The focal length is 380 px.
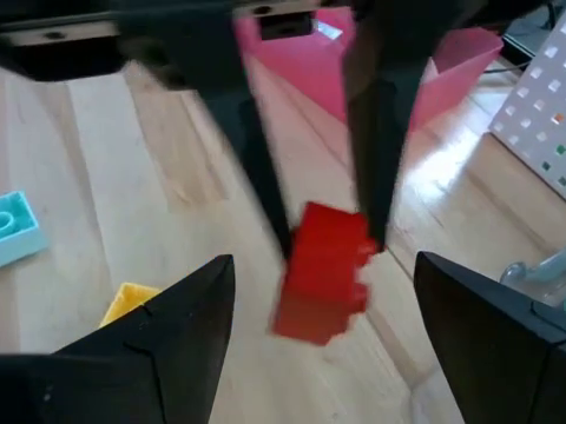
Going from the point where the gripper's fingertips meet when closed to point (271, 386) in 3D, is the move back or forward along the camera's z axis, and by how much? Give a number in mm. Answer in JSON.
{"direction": "forward", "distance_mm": 90}

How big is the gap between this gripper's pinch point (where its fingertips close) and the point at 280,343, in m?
0.12

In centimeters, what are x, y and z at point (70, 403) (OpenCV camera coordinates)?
(-2.2, 2.0, 4.1)

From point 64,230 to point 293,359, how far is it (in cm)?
15.9

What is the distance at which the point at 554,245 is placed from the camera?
0.30 meters

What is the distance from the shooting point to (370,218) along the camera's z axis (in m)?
0.12

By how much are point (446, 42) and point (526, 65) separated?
0.15m

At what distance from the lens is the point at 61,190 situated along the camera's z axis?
0.26m

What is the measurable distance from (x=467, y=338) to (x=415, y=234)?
211 mm

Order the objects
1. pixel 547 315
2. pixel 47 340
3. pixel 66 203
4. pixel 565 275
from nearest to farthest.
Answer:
pixel 547 315, pixel 47 340, pixel 66 203, pixel 565 275

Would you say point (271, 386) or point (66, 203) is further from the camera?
point (66, 203)

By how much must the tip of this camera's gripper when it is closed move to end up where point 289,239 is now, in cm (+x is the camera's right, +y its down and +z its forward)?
(-1.3, -1.0, 0.6)

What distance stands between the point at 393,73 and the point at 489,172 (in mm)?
286

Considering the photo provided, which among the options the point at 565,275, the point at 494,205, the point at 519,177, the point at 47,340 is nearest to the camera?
the point at 47,340

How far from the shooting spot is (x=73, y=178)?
26.8 centimetres

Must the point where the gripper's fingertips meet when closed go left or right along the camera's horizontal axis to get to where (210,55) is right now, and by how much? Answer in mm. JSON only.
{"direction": "left", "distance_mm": 33}

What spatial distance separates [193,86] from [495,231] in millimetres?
278

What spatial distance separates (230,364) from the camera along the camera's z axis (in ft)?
0.67

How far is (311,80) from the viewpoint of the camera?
358 millimetres

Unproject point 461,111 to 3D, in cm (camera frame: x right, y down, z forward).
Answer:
(19.2, -10.8, 40.6)

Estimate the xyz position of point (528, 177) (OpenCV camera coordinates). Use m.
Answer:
(0.230, -0.032, 0.349)

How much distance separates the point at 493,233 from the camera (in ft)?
0.97

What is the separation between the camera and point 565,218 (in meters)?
0.32

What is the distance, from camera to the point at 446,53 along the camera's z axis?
0.42 m

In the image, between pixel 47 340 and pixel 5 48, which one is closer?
pixel 5 48

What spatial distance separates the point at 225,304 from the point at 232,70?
59mm

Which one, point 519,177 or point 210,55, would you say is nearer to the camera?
point 210,55
